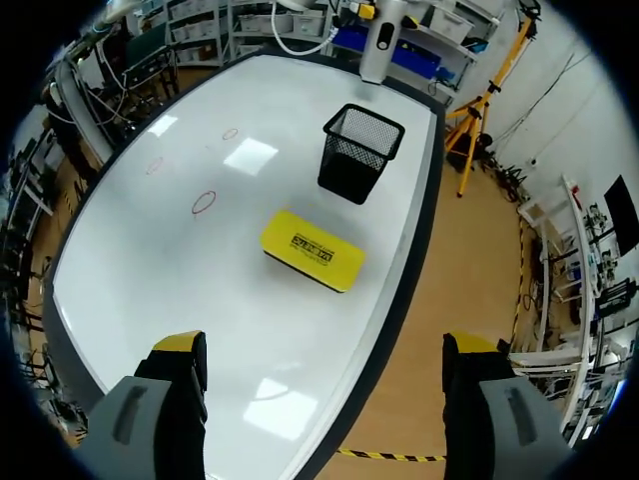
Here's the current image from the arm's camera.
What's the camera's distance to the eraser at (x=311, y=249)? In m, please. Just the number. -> 0.221
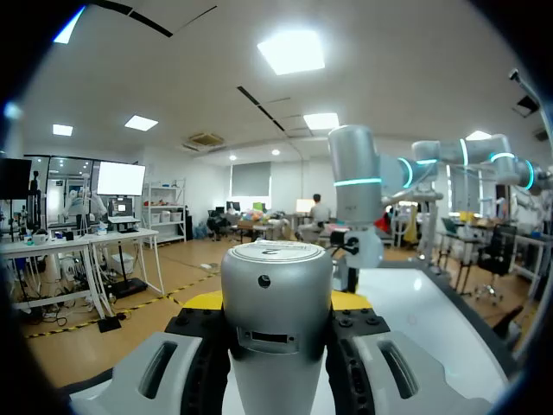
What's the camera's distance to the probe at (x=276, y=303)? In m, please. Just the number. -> 0.066
